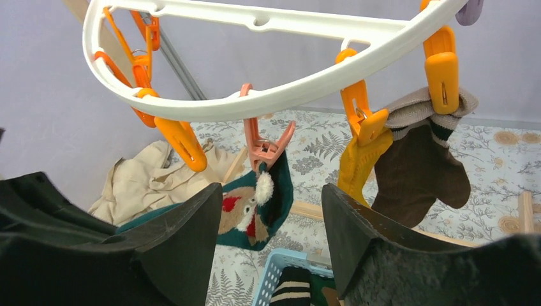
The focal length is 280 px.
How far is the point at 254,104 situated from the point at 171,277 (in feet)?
0.320

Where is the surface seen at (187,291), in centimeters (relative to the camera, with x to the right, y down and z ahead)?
(-2.8, 4.5, 9.0)

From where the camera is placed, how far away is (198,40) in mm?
788

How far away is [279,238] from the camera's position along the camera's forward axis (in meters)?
0.574

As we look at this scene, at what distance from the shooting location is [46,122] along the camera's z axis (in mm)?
619

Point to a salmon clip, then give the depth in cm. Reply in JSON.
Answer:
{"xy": [261, 150], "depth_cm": 18.4}

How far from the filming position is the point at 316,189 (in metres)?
0.622

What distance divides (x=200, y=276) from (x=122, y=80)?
18.5cm

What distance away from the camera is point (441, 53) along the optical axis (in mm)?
149

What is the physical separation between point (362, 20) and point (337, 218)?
108mm

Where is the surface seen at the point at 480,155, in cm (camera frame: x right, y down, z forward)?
(42.4, -0.2, 55.7)

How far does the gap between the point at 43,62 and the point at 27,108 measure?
106mm

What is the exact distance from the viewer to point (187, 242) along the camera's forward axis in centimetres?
9.0

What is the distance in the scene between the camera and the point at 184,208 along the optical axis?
0.342 feet

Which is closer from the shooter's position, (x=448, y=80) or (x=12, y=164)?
(x=448, y=80)

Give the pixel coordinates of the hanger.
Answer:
[274,95]

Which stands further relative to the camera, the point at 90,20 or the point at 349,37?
the point at 90,20

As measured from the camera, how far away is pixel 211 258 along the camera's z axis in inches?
4.84

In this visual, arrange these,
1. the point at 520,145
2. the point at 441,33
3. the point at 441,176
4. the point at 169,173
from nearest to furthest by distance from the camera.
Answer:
the point at 441,33, the point at 441,176, the point at 520,145, the point at 169,173
